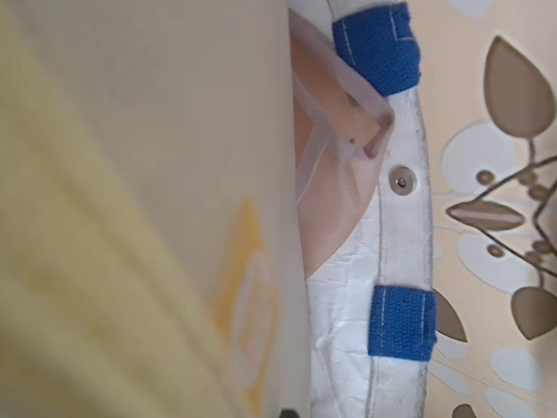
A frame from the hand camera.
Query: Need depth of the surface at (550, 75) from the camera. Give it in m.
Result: 0.290 m
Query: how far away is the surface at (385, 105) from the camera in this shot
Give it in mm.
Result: 182 mm
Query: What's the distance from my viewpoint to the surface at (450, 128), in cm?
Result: 36.5 cm
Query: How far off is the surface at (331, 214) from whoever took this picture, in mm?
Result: 211 mm
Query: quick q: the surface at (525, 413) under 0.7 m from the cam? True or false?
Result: True
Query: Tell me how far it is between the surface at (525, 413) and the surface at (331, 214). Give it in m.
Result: 0.504 m
